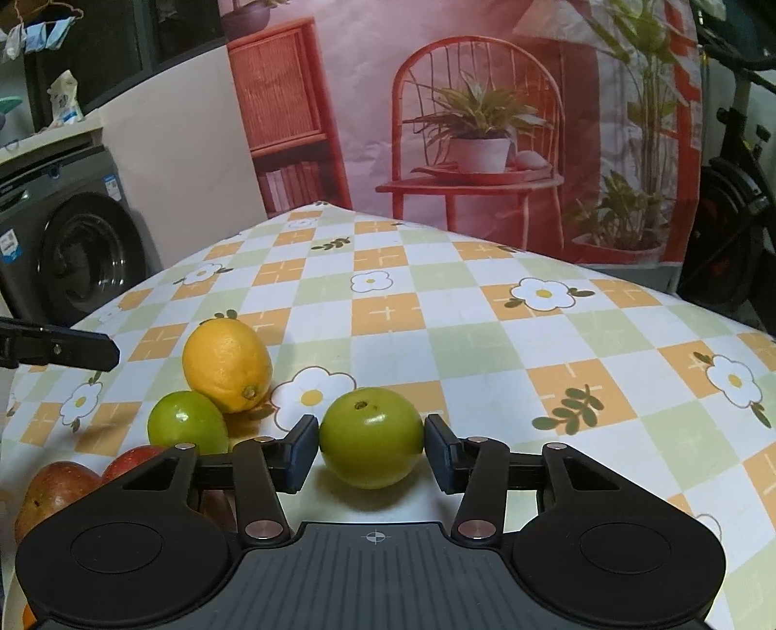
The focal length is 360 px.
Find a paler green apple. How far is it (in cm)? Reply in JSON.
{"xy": [370, 438], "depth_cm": 13.1}
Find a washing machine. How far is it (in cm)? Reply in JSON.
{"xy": [71, 244], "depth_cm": 89.1}
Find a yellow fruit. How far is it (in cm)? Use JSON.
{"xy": [227, 364], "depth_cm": 19.3}
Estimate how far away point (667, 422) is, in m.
0.15
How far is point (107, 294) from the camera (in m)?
1.00
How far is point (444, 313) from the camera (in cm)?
28.0
